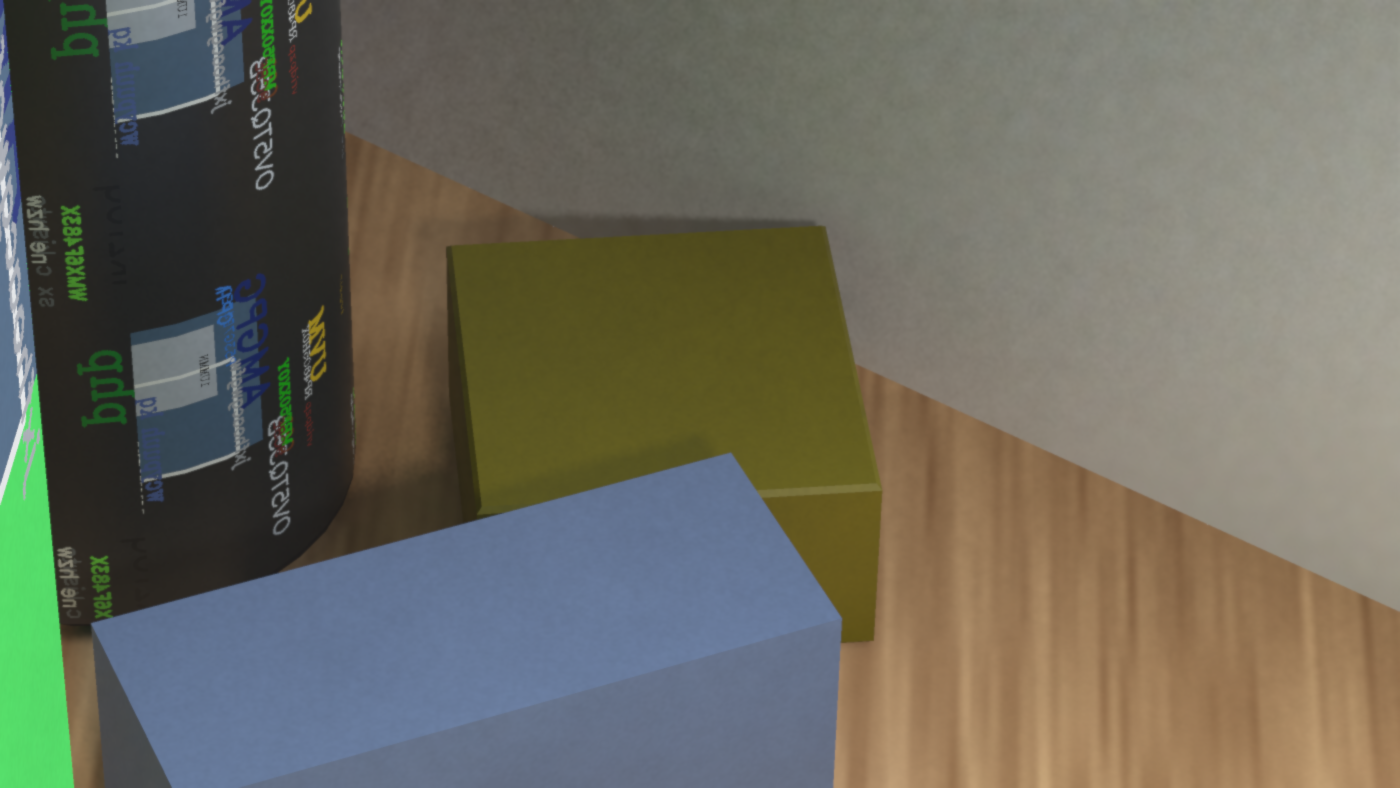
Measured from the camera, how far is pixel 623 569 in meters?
0.57

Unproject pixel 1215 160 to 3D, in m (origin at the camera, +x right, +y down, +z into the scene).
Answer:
(0.066, -0.030, 0.610)

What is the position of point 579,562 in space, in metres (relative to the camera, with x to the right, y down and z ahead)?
(-0.014, 0.020, 0.572)

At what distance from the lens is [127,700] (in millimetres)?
553

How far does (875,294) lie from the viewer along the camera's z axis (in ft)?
2.17

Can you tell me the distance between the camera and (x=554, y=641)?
56.2cm

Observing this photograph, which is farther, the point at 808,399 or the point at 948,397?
the point at 948,397

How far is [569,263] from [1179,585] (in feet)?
0.30

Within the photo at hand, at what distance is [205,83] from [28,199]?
0.03m

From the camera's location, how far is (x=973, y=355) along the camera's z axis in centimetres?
65.5

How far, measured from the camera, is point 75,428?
59.9cm

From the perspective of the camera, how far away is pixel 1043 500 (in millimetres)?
649

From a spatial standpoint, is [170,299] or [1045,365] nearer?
[170,299]

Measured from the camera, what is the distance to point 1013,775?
607 mm

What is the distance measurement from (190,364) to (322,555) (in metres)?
0.05

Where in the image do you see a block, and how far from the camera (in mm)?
(668, 382), 624 mm

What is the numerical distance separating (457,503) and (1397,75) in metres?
0.14

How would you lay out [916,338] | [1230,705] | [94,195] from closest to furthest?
[94,195], [1230,705], [916,338]
